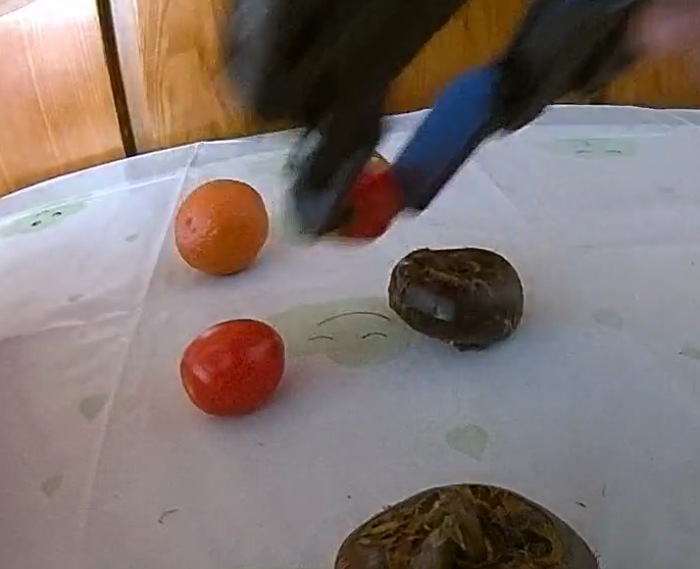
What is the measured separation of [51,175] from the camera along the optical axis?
18.21 inches

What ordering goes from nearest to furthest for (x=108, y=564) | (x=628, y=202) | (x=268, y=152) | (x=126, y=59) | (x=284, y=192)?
(x=108, y=564) < (x=628, y=202) < (x=284, y=192) < (x=268, y=152) < (x=126, y=59)

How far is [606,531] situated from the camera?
0.123 metres

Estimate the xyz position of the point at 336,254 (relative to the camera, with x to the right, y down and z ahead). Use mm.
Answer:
(-6, -13, 260)

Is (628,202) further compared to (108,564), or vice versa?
(628,202)

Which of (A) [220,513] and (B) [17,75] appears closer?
(A) [220,513]

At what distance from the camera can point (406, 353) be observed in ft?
0.632

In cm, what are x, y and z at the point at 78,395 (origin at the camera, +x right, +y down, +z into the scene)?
(-9.1, 3.2, 19.3)

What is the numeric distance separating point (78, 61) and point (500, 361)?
0.407 metres

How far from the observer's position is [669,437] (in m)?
0.147

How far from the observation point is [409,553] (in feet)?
0.318

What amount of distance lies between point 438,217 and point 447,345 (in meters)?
0.103

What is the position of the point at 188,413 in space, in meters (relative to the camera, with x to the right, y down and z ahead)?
(-0.048, 0.036, 0.178)

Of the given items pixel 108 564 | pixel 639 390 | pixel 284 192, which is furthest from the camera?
pixel 284 192

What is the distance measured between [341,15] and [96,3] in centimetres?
41.1

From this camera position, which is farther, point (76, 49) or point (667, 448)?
point (76, 49)

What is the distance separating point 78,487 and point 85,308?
10.8cm

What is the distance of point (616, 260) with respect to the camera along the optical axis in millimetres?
238

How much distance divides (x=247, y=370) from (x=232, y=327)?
0.015 meters

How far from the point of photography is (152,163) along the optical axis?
41.9 cm

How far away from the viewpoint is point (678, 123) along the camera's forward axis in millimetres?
431

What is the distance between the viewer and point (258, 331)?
0.575 feet
